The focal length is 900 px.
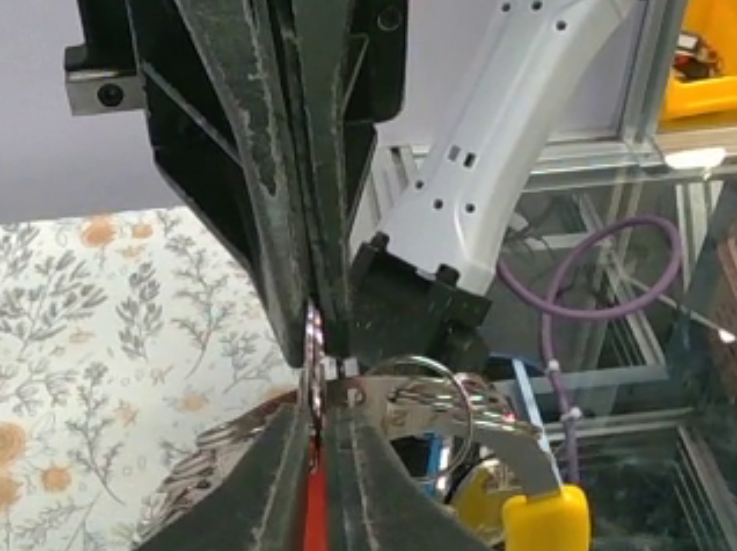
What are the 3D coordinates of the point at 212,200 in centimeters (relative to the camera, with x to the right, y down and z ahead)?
(-3.3, -1.6, 18.9)

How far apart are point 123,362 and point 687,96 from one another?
0.57 meters

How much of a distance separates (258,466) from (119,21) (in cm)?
13.2

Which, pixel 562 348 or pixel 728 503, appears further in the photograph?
pixel 562 348

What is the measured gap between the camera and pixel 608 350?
670 mm

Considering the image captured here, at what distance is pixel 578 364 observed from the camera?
659 mm

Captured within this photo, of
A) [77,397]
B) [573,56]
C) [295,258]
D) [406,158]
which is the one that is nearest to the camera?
[295,258]

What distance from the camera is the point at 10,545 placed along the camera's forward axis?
55.5 cm

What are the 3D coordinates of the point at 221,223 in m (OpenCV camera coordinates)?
(-0.030, -0.011, 0.184)

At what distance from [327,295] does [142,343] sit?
552 millimetres

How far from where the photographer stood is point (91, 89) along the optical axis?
0.21 metres

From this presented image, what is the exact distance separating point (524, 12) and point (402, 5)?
32.1 cm

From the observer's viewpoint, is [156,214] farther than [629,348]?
Yes

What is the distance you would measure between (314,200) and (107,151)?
0.70 metres

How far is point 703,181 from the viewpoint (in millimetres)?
813

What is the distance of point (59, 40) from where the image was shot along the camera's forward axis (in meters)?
0.73

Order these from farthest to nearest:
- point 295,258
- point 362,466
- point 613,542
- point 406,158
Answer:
point 406,158 > point 613,542 > point 295,258 > point 362,466

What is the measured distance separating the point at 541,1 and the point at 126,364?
1.265ft

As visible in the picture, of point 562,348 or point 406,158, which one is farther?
point 406,158

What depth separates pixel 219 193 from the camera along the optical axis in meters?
0.19

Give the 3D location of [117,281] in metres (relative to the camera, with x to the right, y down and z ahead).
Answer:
(-0.206, 0.005, 0.730)

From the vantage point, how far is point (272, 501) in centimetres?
9.7

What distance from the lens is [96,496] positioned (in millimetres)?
582
